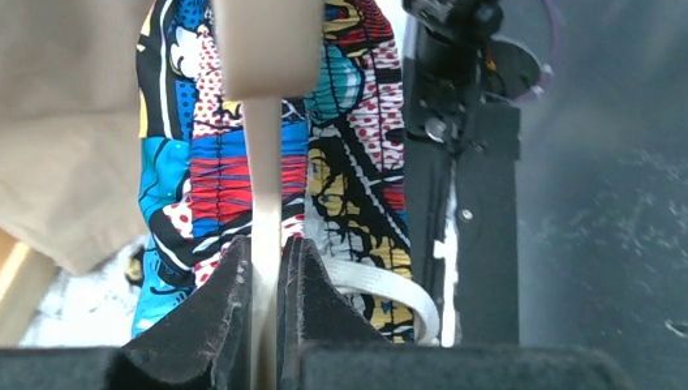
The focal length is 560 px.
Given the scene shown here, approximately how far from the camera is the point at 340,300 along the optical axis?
0.10 m

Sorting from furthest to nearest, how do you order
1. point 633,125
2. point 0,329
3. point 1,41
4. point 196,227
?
point 633,125
point 0,329
point 1,41
point 196,227

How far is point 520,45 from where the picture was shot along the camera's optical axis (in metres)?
0.65

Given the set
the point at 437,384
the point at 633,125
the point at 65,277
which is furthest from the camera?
the point at 633,125

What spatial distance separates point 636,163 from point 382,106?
43.5 centimetres

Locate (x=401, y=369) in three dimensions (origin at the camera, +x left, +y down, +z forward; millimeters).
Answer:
(-3, 10, 34)

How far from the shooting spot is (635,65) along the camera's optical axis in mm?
633

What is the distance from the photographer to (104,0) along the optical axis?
0.40 metres

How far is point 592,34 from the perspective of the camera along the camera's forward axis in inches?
25.87

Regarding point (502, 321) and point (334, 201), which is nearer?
point (334, 201)

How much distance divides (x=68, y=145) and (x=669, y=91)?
61.4 cm

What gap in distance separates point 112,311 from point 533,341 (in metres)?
0.36

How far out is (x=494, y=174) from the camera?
0.56 m

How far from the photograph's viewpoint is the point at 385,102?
9.11 inches

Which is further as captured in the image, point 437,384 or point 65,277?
point 65,277

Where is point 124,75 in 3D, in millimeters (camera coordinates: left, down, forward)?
(190, -104, 472)

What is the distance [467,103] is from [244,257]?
50.5cm

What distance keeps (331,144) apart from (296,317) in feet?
0.47

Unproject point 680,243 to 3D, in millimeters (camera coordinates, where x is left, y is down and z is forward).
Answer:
(-304, 43, 530)

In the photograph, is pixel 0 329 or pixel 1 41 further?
pixel 0 329

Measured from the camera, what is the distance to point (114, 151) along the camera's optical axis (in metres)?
0.52

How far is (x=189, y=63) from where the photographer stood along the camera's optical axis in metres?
0.20

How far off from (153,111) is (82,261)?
1.094 feet
